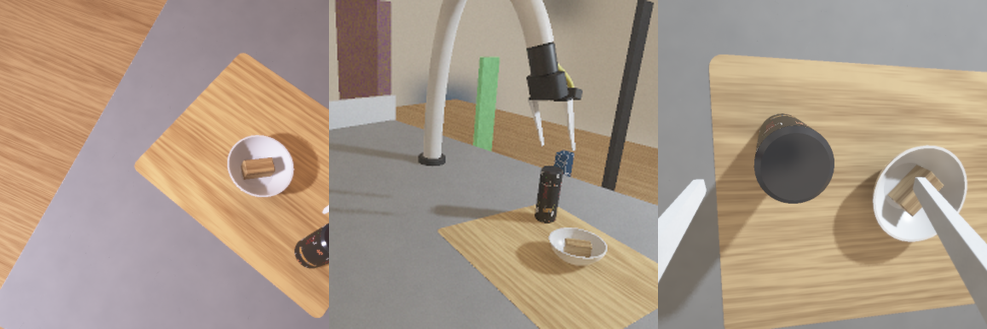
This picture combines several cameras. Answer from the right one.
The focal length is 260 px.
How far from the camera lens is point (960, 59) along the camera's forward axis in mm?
315

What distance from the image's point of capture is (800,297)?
0.352 meters

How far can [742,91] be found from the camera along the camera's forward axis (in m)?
0.271

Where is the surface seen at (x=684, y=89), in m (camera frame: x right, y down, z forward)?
(-0.141, -0.076, 0.260)

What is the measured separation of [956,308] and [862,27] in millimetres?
436

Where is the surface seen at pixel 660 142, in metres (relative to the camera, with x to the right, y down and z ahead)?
(-0.171, -0.024, 0.267)

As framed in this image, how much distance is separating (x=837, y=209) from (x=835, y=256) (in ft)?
0.223

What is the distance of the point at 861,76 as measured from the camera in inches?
11.59

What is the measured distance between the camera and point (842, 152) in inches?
12.30

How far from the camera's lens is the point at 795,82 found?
28.1 cm

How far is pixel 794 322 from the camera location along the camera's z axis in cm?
36.0

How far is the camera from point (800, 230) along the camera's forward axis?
0.326m

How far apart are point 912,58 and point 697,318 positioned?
1.365 ft

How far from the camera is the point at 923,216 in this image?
0.342 m

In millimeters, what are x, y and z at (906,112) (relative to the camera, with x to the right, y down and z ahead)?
(101, -64, 317)
